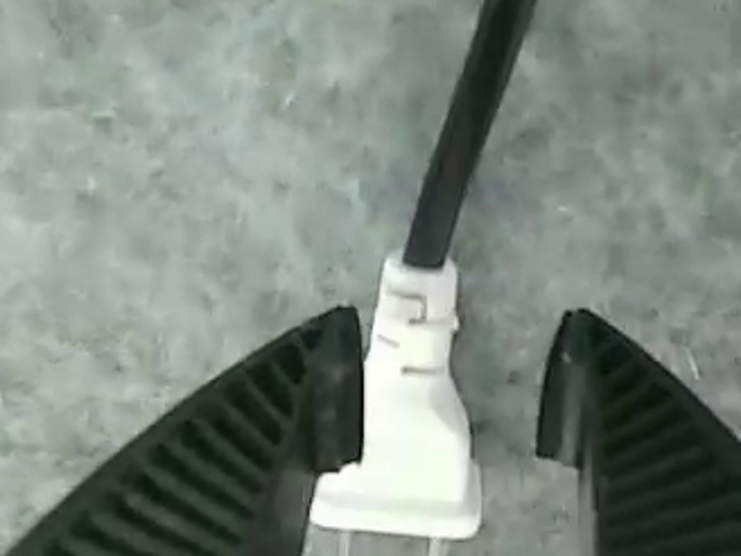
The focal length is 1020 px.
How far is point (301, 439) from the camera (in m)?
0.11
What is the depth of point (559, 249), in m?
0.14
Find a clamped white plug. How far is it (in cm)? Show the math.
Pixel: (414, 487)
Opposite edges: (391, 533), (456, 274)
Size in the image = sqrt((456 - 391)^2 + (533 - 274)^2) = 267 px
True size ≈ 3.8 cm
Depth = focal length * true size / size in the image = 1020 * 3.8 / 267 = 14.5 cm
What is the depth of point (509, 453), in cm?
15.0
